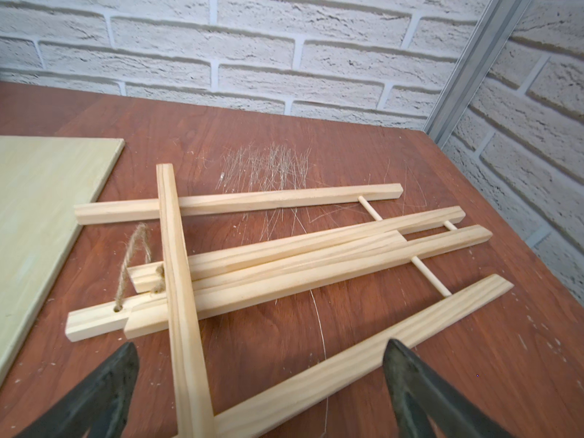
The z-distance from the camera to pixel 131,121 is 33.9 centimeters.
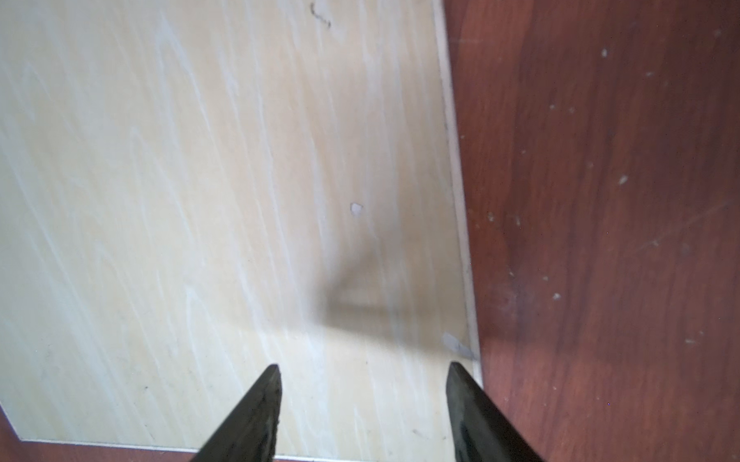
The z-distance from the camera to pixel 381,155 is 9.5 centimeters.
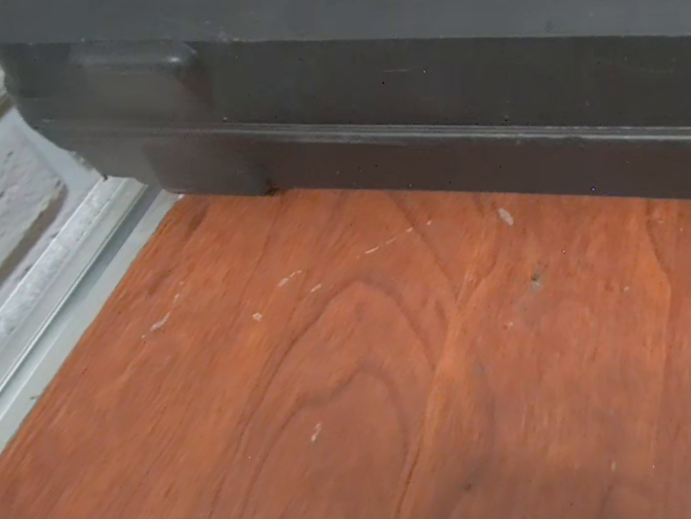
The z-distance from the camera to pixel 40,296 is 32.0 centimeters.
